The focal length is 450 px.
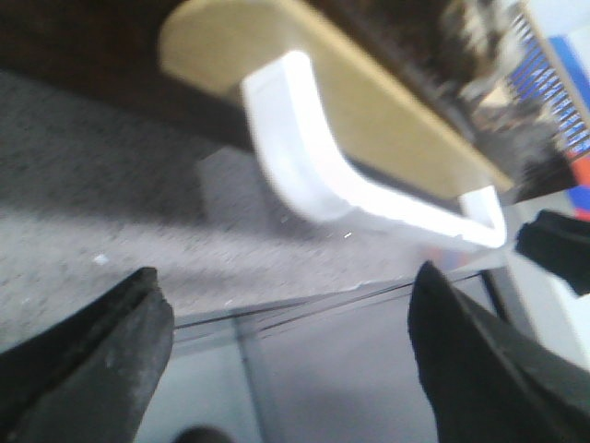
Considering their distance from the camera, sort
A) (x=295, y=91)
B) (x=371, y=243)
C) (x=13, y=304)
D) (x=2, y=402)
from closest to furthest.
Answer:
(x=2, y=402) < (x=295, y=91) < (x=13, y=304) < (x=371, y=243)

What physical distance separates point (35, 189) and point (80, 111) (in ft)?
0.174

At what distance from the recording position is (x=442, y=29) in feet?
0.307

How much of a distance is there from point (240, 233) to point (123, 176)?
84mm

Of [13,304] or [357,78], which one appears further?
[13,304]

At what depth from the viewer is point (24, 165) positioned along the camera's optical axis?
0.195 meters

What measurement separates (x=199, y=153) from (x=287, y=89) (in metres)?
0.213

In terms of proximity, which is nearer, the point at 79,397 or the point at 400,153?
the point at 79,397

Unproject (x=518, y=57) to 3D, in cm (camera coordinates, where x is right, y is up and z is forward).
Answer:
(5.6, 3.6, 11.5)

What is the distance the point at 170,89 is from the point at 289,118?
0.093ft

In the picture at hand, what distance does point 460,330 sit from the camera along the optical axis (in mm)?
90

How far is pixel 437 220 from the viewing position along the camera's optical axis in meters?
0.132

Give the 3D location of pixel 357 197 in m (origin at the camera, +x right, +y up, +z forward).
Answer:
(0.012, 0.001, 0.091)

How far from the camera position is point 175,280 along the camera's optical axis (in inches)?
9.29

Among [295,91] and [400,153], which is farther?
[400,153]

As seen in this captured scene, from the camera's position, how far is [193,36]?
79 mm

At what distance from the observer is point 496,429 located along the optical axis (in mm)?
77

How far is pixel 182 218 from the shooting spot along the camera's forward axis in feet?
0.840

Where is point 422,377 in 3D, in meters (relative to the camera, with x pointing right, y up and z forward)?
(0.029, -0.041, 0.105)

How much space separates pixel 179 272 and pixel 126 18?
0.180 m

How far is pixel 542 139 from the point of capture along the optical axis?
17.1 cm

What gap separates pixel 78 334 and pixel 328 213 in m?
0.050

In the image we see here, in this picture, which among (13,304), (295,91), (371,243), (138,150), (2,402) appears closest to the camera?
(2,402)
